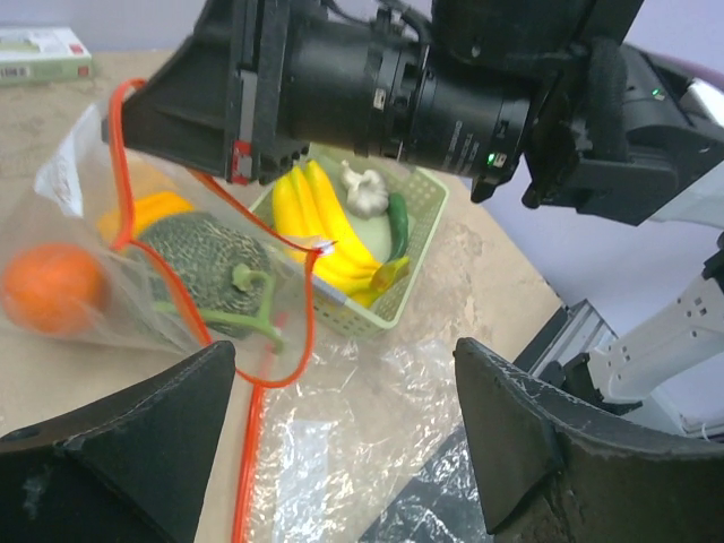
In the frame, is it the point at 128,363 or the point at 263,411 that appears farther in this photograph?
the point at 263,411

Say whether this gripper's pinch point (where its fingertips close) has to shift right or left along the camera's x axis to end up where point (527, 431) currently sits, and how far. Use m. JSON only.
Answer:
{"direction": "right", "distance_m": 0.040}

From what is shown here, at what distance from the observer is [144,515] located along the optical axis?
87 mm

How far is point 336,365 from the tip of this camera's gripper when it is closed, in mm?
393

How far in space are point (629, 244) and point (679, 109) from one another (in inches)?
25.38

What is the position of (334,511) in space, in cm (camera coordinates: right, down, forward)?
(-3.4, 24.1, 44.6)

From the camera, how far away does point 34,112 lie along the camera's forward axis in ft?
1.689

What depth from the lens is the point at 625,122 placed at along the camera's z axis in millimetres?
180

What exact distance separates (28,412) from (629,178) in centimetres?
47.2

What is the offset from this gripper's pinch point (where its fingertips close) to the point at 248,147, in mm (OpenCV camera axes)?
(-45, -82, 47)

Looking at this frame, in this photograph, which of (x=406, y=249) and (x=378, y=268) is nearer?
(x=378, y=268)

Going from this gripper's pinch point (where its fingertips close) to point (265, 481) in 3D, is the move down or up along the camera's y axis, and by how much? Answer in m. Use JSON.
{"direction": "down", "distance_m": 0.178}

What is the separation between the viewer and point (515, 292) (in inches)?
30.36

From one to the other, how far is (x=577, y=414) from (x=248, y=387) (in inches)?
17.01

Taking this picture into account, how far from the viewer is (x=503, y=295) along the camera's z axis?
0.750 metres

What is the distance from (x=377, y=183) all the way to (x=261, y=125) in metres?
0.501

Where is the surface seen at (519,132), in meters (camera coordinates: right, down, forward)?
(0.065, -0.061, 0.187)

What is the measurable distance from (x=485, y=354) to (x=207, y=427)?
3.17 inches

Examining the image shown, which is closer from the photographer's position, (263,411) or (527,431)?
(527,431)

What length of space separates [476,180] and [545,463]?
162 millimetres

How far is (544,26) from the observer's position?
0.155 m

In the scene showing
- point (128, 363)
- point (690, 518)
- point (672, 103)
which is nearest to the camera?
point (690, 518)

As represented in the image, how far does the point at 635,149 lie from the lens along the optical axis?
0.613ft

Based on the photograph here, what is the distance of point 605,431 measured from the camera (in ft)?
0.240

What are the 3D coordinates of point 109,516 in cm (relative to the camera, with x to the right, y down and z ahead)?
(-4.5, 4.2, 7.5)

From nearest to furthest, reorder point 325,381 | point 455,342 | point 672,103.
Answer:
point 672,103
point 325,381
point 455,342

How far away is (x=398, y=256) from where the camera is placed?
64.9 centimetres
